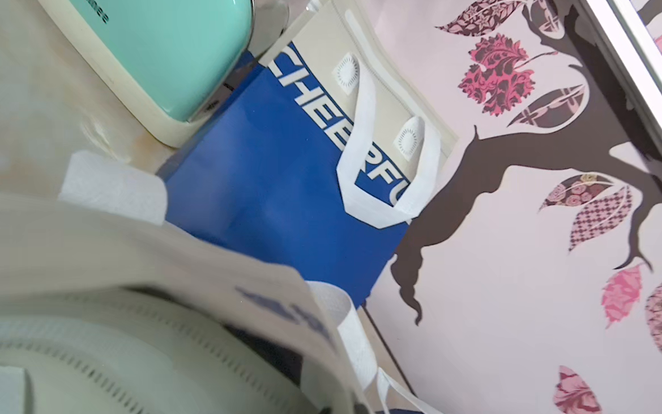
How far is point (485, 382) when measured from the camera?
0.555m

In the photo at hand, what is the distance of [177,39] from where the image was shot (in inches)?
14.13

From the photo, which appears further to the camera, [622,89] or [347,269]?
[622,89]

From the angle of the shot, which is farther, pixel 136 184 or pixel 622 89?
pixel 622 89

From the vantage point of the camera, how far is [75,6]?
376 millimetres

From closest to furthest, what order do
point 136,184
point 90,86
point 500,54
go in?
1. point 136,184
2. point 90,86
3. point 500,54

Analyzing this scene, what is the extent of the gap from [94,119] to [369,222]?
11.19 inches

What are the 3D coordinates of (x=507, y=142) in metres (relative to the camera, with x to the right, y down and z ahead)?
(0.219, -0.075, 0.468)

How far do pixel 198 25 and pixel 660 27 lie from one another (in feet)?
1.472

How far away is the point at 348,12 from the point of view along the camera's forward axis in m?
0.349

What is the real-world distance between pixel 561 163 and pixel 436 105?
16.3 centimetres

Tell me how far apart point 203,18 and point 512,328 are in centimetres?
51.1

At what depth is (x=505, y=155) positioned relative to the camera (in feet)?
1.548

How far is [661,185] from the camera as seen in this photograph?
0.405 meters

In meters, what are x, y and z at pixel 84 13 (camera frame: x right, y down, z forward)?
(-0.238, -0.173, 0.376)

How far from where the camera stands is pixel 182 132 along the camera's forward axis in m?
0.414

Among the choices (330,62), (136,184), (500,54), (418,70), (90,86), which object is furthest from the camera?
(418,70)

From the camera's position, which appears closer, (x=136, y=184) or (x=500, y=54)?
(x=136, y=184)

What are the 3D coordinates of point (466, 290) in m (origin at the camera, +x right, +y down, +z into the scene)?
(0.194, 0.111, 0.536)

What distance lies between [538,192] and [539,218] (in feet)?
0.103

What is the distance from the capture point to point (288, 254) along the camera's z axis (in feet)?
1.017

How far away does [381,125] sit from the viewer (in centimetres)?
35.0
